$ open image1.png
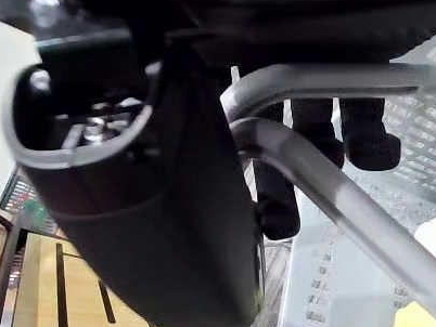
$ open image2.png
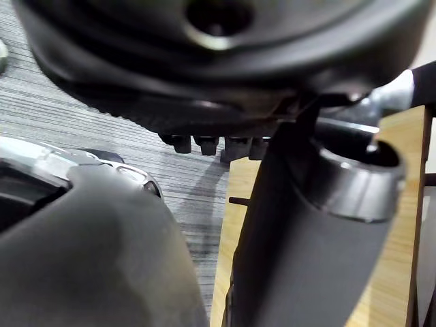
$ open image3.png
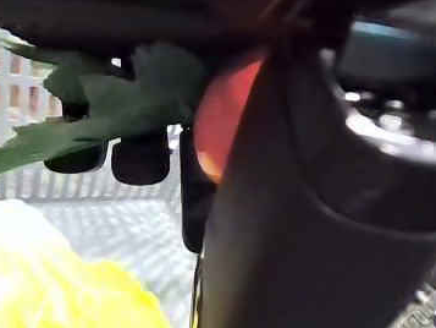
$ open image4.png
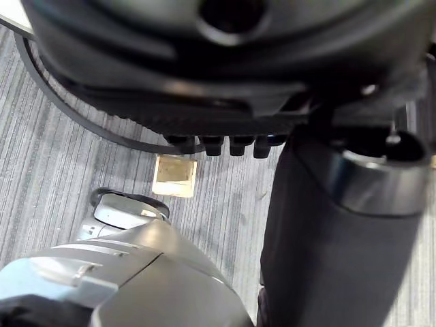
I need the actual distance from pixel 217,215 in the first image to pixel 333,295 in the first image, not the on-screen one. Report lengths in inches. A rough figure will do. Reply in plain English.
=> Somewhere around 11 inches.
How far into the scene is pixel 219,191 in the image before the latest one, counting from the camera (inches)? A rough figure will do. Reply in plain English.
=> Its depth is about 3 inches.
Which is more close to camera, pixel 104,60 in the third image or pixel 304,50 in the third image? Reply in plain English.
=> Closer: pixel 304,50 in the third image
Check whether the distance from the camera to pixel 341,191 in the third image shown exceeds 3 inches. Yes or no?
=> No.
